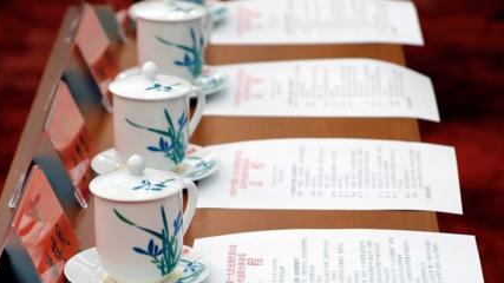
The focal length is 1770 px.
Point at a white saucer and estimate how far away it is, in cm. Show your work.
Pixel: (97, 276)
Endpoints: (65, 276), (208, 275)
Size in the image = √((208 - 65)² + (276 - 275)²) = 143 px
Physical size ≈ 14.2 cm
Depth = focal length × physical size / size in the image = 1770 × 14.2 / 143 = 175.8 cm
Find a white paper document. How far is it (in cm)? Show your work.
Pixel: (332, 176)
Endpoints: (202, 181), (457, 176)
Size in the image = √((457 - 202)² + (181 - 176)²) = 255 px
Physical size ≈ 29.8 cm
Depth = focal length × physical size / size in the image = 1770 × 29.8 / 255 = 206.8 cm
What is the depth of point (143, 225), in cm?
170.0
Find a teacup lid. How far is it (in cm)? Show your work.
Pixel: (136, 183)
Endpoints: (89, 185), (182, 181)
Size in the image = √((182 - 89)² + (185 - 181)²) = 93 px
Physical size ≈ 9.1 cm
Depth = focal length × physical size / size in the image = 1770 × 9.1 / 93 = 173.2 cm
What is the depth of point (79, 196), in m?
1.957
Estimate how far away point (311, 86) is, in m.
2.427
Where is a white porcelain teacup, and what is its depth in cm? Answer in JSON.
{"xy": [141, 223], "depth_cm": 169.9}
